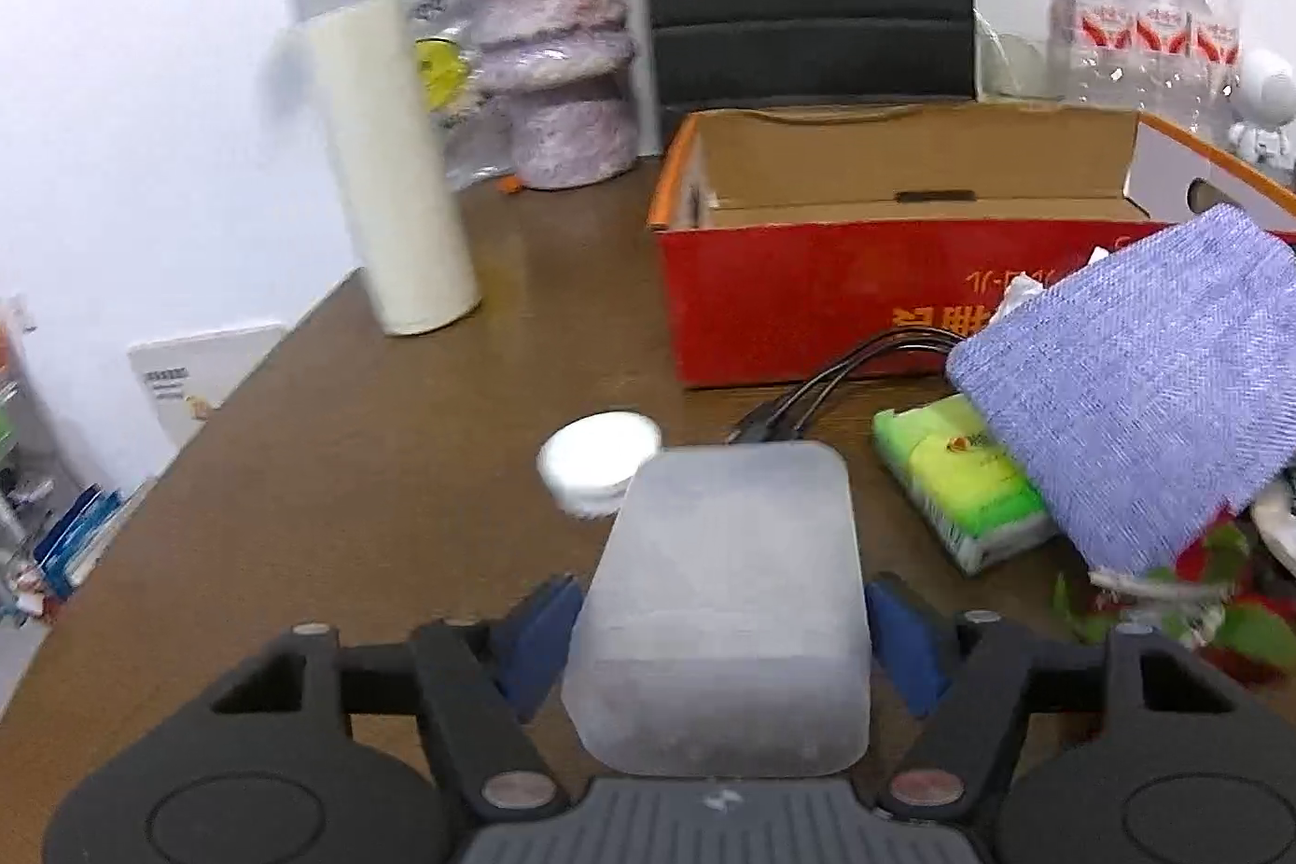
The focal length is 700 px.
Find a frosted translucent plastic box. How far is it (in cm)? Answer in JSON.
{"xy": [720, 602], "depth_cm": 12.7}
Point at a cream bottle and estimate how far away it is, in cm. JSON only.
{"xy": [384, 163], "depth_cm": 30.9}
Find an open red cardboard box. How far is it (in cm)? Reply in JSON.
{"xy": [916, 229], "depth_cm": 23.8}
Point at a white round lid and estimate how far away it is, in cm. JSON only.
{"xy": [599, 457], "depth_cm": 23.5}
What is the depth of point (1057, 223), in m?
0.232
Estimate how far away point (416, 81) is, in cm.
30.6
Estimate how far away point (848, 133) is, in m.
0.428
